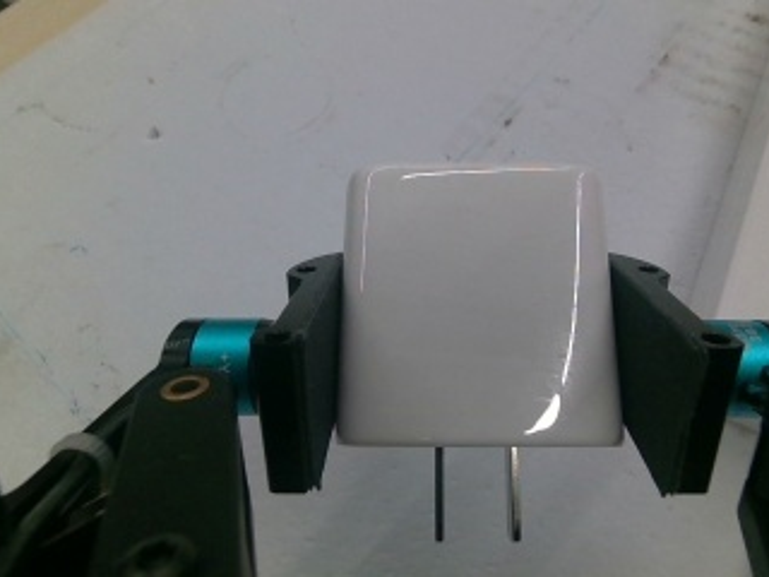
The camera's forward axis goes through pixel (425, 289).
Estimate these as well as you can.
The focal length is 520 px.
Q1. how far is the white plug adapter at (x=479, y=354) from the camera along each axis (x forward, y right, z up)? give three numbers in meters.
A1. (0.076, 0.008, -0.010)

